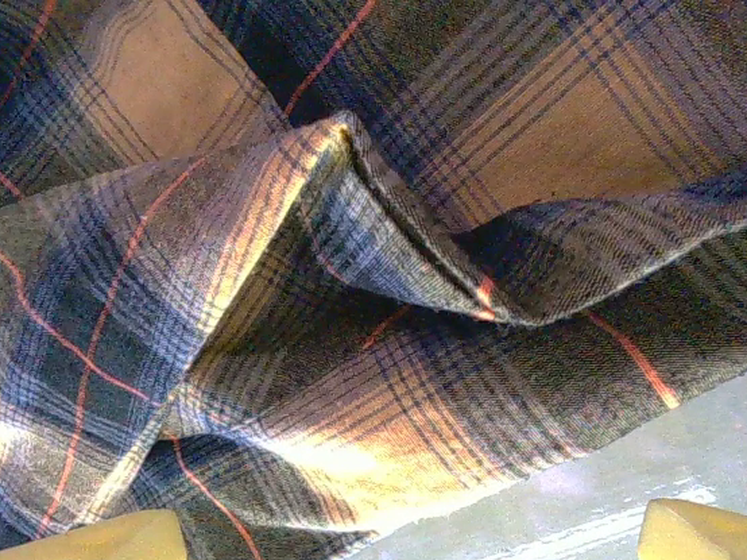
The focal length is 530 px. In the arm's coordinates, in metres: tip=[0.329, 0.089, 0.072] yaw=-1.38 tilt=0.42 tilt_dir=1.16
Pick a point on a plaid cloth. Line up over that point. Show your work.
Plaid cloth: pixel (498, 296)
Going straight down, the gripper lands at: (453, 461)
Error right in the picture ≈ 0.009 m
Error up in the picture ≈ 0.038 m
Picture right, in the arm's axes = (cos(yaw), sin(yaw)) = (cos(-1.38), sin(-1.38)) = (0.190, -0.982)
Picture up, in the arm's axes = (-sin(yaw), cos(yaw)) = (0.982, 0.190)
Move = error right * picture right + error up * picture up = 0.009 * (0.190, -0.982) + 0.038 * (0.982, 0.190) = (0.039, -0.002) m
New position = tip + move = (0.329, 0.089) + (0.039, -0.002) = (0.368, 0.087) m
Length of the move = sqrt(0.039^2 + (-0.002)^2) = 0.039 m
Already lined up (within 0.02 m)? 0.039 >= 0.02, so no
